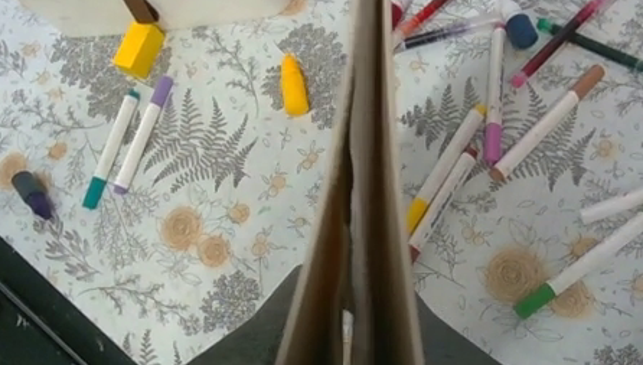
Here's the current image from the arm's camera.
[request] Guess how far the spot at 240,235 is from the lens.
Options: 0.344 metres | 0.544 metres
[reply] 0.544 metres
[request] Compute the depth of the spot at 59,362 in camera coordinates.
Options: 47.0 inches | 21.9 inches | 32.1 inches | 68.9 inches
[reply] 21.9 inches
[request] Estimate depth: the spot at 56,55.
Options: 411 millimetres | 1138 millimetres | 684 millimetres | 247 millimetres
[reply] 684 millimetres
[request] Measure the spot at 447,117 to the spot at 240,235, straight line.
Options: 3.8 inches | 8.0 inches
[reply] 8.0 inches
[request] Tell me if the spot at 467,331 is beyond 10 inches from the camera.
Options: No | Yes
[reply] Yes
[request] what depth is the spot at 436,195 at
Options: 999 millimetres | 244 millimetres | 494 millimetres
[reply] 494 millimetres
